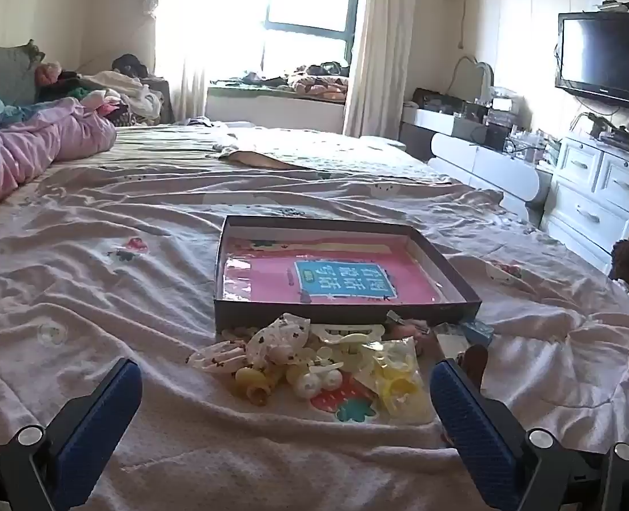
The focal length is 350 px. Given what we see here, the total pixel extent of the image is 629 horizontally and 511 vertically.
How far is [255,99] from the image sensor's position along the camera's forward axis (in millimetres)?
2792

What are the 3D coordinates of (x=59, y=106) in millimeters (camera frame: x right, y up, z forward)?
(-855, 527, 894)

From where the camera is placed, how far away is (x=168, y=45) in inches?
91.81

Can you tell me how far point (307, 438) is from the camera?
223 millimetres

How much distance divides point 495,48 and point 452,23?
0.701m

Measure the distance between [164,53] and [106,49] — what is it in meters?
0.557

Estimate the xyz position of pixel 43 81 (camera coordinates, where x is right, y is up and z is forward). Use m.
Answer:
(-1.662, 1.128, 1.521)

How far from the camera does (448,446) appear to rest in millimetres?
230

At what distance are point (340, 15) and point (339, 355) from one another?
365.7cm

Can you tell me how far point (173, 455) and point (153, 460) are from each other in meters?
0.014

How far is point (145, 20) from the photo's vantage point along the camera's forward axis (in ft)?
7.301

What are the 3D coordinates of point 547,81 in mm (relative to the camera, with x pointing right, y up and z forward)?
(1509, 1107, 1685)

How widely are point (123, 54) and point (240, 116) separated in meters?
1.201

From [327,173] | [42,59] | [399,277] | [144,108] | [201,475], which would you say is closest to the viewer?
[201,475]

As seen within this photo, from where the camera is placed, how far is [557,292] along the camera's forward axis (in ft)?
1.618

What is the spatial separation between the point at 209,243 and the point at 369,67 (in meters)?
2.751

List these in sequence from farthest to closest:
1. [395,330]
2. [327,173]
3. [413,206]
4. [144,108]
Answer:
[144,108], [327,173], [413,206], [395,330]

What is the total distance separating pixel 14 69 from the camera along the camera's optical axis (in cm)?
125.6

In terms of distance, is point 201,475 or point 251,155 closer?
point 201,475

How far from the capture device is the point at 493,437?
7.0 centimetres

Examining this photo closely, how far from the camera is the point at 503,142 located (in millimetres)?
2043

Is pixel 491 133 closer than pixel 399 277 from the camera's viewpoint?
No
